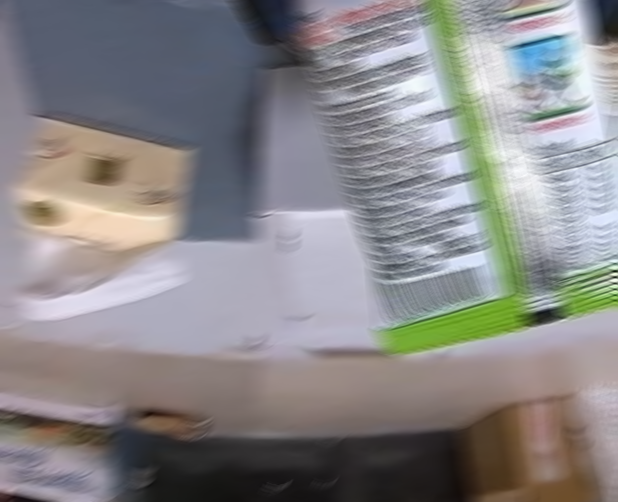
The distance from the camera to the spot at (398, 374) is 59.9 centimeters.
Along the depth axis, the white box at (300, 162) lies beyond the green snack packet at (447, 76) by 21.1 centimeters.
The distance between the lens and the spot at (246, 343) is 52.1 centimeters.
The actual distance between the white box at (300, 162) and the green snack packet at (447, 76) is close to 21.4 centimeters.
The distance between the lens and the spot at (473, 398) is 77.2 centimeters.
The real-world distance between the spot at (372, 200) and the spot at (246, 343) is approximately 42.2 centimeters.
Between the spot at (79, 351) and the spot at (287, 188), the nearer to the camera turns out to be the spot at (287, 188).
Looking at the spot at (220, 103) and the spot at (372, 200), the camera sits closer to the spot at (372, 200).
